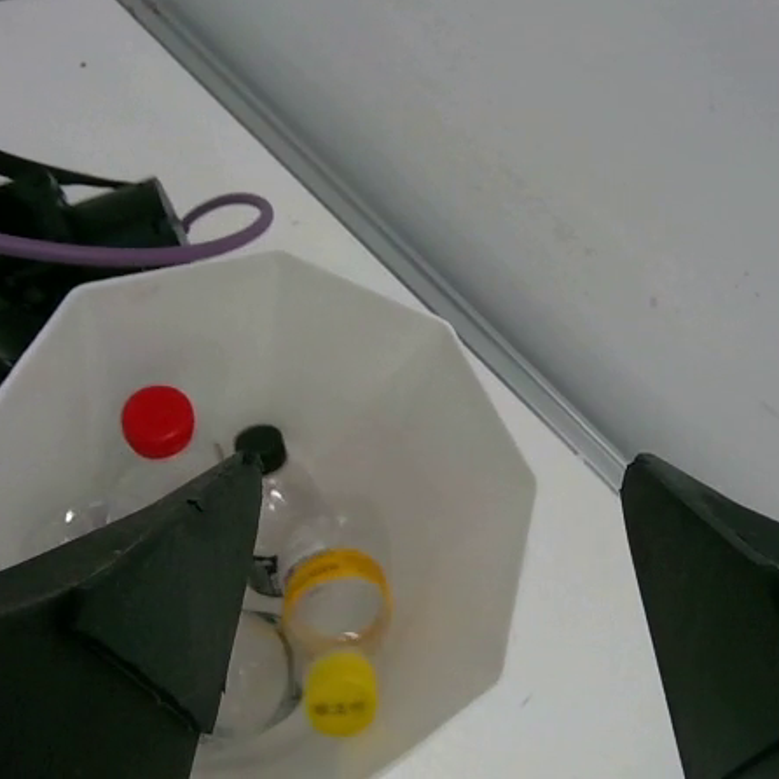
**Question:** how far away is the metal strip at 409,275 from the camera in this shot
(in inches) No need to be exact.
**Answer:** That's 29 in.

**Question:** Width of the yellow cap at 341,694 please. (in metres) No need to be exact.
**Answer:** I'd estimate 0.03 m.

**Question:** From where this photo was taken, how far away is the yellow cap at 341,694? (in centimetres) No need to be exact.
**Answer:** 29 cm.

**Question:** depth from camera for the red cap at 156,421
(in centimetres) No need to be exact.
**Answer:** Looks like 31 cm.

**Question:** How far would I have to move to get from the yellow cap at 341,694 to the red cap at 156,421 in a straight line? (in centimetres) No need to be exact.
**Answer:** About 14 cm.

